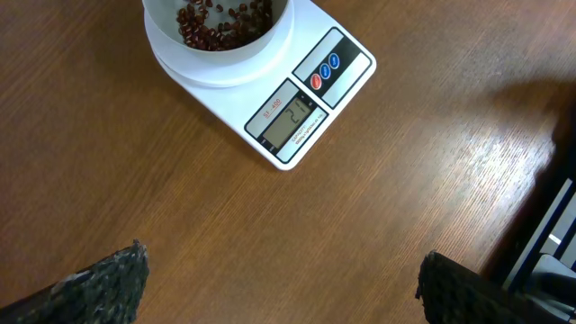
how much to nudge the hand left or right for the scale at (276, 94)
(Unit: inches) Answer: left 0.4in
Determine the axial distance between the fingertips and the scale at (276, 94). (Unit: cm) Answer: around 21.7cm
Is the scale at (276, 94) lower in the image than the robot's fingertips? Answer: no
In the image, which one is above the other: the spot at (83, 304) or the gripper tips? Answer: the gripper tips
